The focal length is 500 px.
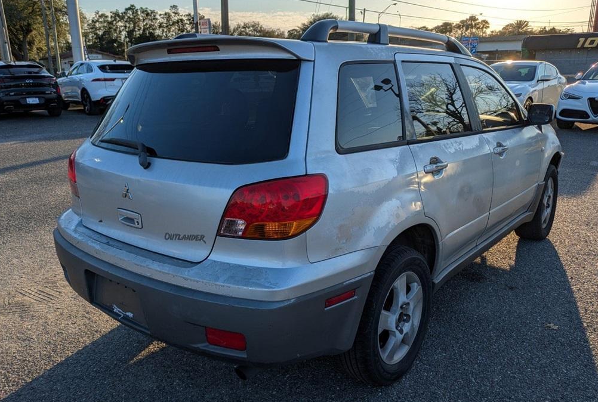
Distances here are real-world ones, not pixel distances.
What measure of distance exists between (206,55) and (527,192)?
3051 millimetres

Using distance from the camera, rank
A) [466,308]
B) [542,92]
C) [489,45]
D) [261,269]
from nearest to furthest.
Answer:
1. [261,269]
2. [466,308]
3. [542,92]
4. [489,45]

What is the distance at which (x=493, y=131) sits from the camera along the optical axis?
3.64 meters

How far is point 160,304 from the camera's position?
2187mm

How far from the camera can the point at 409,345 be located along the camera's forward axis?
279cm

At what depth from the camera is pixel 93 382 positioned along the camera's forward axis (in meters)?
2.70

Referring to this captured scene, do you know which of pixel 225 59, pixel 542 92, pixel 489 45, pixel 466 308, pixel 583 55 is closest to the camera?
pixel 225 59

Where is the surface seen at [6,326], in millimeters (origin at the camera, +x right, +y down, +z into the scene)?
(-1913, 821, 3233)

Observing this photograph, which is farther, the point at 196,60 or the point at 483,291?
the point at 483,291

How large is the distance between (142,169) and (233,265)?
68 cm

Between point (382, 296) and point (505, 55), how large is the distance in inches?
2576

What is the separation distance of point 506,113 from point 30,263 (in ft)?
13.6

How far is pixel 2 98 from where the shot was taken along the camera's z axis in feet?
44.6

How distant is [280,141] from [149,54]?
3.55 feet

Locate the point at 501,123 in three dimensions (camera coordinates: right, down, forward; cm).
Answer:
(156, -60, 384)

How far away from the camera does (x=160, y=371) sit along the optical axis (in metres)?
2.81

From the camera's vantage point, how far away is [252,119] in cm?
226

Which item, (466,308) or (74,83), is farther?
(74,83)

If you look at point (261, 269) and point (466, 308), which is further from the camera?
point (466, 308)

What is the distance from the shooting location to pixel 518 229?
4.88 metres

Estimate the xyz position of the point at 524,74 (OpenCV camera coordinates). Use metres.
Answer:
(5.93, -3.31, 13.07)

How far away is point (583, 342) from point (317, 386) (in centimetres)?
176

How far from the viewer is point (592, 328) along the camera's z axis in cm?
330
